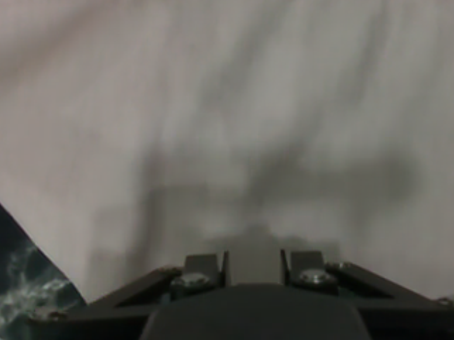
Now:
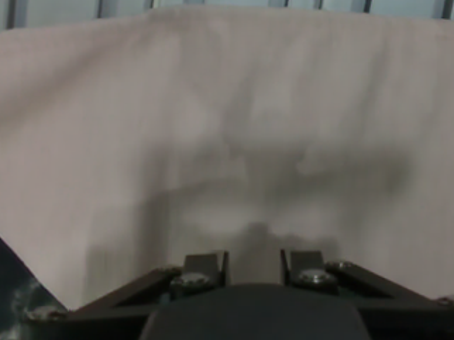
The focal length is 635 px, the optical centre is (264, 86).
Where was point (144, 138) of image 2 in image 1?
[140, 99]
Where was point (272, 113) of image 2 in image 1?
[269, 74]
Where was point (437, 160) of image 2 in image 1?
[436, 122]
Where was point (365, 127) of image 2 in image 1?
[364, 89]
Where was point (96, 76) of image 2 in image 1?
[91, 35]
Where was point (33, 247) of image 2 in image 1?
[28, 209]
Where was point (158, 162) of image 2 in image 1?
[154, 124]
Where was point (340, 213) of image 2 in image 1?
[338, 176]
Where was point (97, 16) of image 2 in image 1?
out of view
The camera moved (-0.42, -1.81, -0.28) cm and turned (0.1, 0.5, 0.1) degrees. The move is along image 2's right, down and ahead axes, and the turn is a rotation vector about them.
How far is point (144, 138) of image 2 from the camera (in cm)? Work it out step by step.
Match in image 1: (140, 99)
Lens distortion: small
Without the rotation = (140, 99) rotated by (-0.1, -0.5, -0.1) degrees = (134, 100)
Parallax in y = 100 - 138 = -38 px
Pixels from centre = 100 - 86 = 14 px
Depth = (focal length * move down - pixels from centre * move ahead) / parallax = (635 * (-1.81) - 14 * (-0.28)) / (-38) = (-1149.35 - (-3.92)) / (-38) = -1145.43 / (-38) = 30.1 cm
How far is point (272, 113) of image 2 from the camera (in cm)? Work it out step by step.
Match in image 1: (269, 74)
Lens distortion: small
Without the rotation = (269, 74) rotated by (-0.1, -0.5, -0.1) degrees = (263, 75)
Parallax in y = 75 - 113 = -38 px
Pixels from centre = 75 - 86 = -11 px
Depth = (focal length * move down - pixels from centre * move ahead) / parallax = (635 * (-1.81) - (-11) * (-0.28)) / (-38) = (-1149.35 - 3.08) / (-38) = -1152.43 / (-38) = 30.3 cm
